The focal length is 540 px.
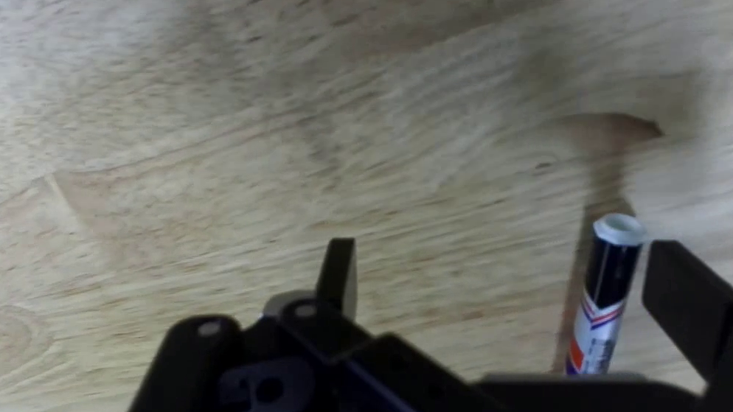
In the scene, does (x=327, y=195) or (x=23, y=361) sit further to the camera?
(x=23, y=361)

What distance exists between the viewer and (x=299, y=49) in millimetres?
179

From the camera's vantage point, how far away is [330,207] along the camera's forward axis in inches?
8.07

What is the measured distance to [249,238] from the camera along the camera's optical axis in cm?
22.0

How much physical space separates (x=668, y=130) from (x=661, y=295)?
2.11 inches

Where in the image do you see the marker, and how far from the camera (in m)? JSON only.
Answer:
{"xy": [599, 305], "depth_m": 0.182}

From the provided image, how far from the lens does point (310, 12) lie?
172mm

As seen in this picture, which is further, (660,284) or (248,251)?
(248,251)

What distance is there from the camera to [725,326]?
0.391 ft

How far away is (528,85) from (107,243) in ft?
0.601

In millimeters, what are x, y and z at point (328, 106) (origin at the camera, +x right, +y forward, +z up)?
(-13, 186, 34)

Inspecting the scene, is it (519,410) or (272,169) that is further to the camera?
(272,169)

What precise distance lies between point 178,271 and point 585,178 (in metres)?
0.168

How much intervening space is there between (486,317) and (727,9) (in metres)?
0.132

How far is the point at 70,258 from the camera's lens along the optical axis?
0.808 feet

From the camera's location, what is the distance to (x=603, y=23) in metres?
0.155

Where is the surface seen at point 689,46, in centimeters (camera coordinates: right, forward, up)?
(9.5, 15.2, 4.7)

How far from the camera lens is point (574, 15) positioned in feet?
0.509
